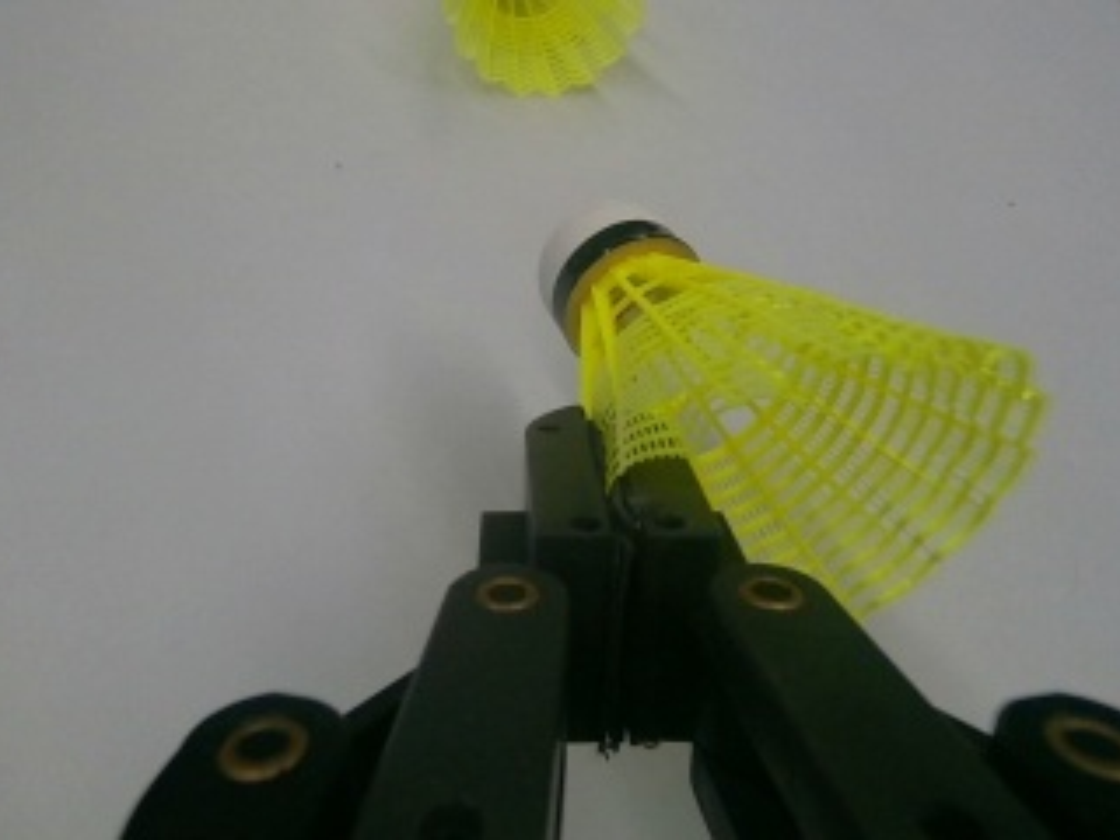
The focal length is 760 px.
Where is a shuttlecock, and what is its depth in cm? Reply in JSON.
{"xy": [540, 43], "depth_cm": 25.3}
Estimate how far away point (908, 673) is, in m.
0.154
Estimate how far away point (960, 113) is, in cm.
27.5
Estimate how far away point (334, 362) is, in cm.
18.2
